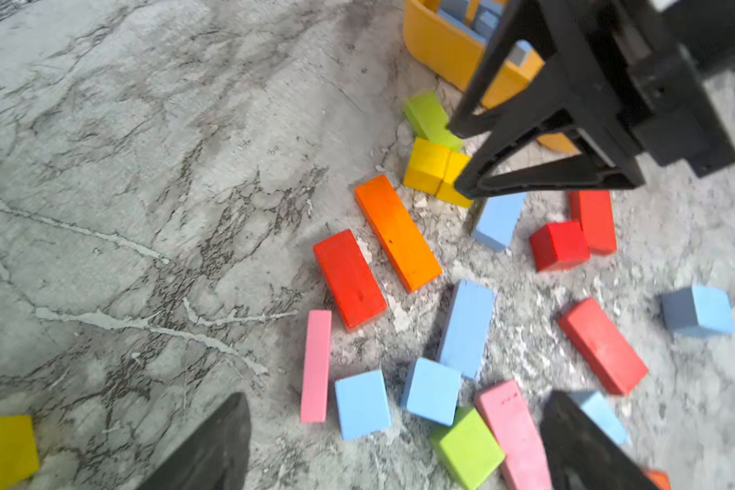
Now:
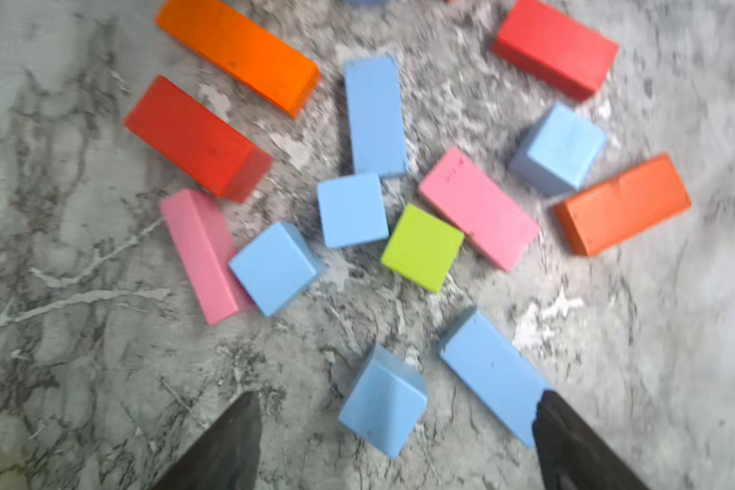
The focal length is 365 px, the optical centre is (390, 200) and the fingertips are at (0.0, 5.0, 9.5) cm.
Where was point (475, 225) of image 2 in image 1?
[511, 451]
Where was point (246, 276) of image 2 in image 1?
[342, 399]
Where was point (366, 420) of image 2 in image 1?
out of view
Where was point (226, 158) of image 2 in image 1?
[366, 306]
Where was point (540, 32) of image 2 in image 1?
[595, 328]
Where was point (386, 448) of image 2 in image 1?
out of view
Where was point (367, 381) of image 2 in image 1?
out of view
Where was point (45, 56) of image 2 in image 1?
[273, 167]
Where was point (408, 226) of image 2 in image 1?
[468, 426]
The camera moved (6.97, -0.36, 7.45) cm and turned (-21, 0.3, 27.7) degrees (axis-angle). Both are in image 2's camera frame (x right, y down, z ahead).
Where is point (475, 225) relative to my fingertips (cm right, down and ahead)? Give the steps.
Match in image 1: (511, 451)
Lens distortion: small, but non-square pixels can throw off triangulation
Estimated depth ≈ 18.0 cm
Right of the camera = (x - centre x) · depth / focal length = (475 - 390) · 18.0 / 365 = 4.2 cm
Down from the camera = (y - centre y) · depth / focal length = (225 - 200) · 18.0 / 365 = 1.2 cm
From the fingertips = (right, down, depth) - fingertips = (4.2, 1.2, 18.0) - (0.0, 5.0, 9.5) = (4.2, -3.8, 8.5) cm
Would the fingertips close on that exact spot? no
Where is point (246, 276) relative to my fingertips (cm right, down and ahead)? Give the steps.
Match in image 1: (342, 399)
Lens distortion: small
Without the rotation = (342, 399) rotated by (21, -0.3, -27.7) degrees = (403, 253)
Disparity in x = 403 - 246 = 157 px
Pixels from centre = 403 - 390 = 13 px
Depth = (focal length · move right - pixels from centre · move ahead) / disparity = (365 · 6.97 - 13 · 7.45) / 157 = (2544.05 - 96.85) / 157 = 2447.2 / 157 = 15.6 cm
Right of the camera ≈ -6.1 cm
Down from the camera ≈ 3.0 cm
From the fingertips = (right, down, depth) - fingertips = (-6.1, 3.0, 15.6) - (0.0, 5.0, 9.5) = (-6.1, -2.0, 6.1) cm
Would the fingertips close on that exact spot? no
